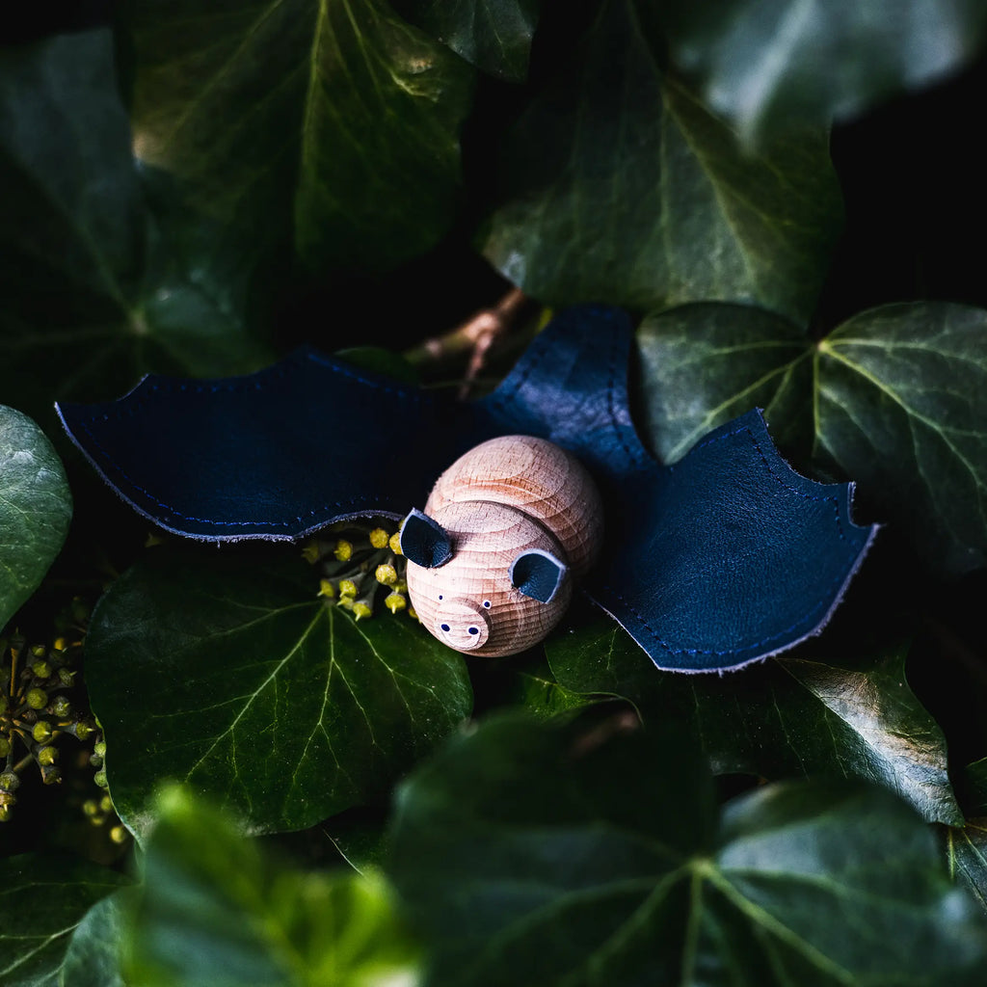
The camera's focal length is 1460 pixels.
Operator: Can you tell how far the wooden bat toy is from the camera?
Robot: 25.7 cm.
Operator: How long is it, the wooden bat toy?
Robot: 14.9 cm.
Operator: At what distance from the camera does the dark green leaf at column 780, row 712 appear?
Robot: 27.1 cm.
